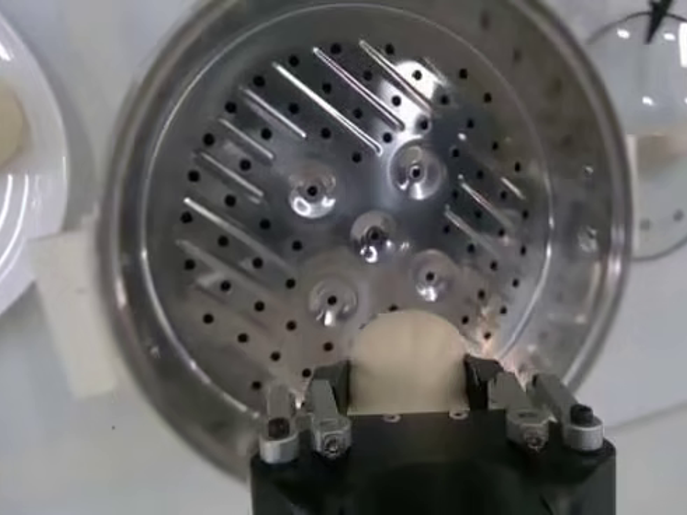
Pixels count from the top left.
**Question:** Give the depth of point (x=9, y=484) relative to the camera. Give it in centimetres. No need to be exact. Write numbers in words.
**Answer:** Forty-three centimetres.

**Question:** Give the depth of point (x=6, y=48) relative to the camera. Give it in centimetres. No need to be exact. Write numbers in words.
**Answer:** Thirty-six centimetres.

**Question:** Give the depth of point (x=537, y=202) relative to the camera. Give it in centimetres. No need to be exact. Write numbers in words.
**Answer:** Thirty-three centimetres.

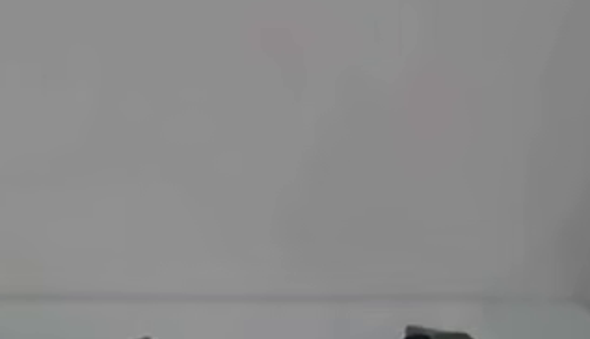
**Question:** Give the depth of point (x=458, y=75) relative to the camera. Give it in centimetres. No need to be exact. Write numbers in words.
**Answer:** Fifty-five centimetres.

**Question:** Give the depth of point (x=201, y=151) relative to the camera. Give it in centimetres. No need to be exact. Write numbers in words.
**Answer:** Fifty-seven centimetres.

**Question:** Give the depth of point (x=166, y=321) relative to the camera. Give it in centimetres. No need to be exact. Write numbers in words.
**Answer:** Fifty-six centimetres.

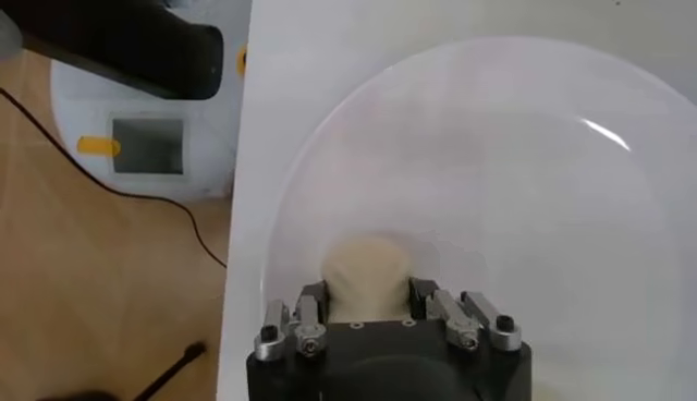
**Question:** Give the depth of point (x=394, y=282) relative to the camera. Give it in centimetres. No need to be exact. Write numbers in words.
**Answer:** Twenty-three centimetres.

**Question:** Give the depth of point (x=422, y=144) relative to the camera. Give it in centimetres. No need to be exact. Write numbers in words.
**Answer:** Twenty-four centimetres.

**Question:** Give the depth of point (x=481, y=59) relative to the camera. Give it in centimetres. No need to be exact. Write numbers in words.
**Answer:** Twenty-three centimetres.

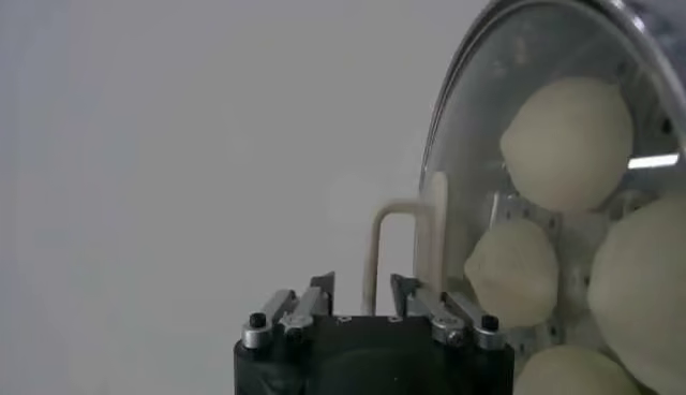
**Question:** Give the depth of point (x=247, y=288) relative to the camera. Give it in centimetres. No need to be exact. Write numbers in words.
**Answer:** Fifty-one centimetres.

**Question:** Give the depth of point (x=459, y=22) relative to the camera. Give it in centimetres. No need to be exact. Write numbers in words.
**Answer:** Fifty-three centimetres.

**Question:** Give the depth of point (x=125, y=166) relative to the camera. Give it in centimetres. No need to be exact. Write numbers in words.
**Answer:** Fifty-two centimetres.

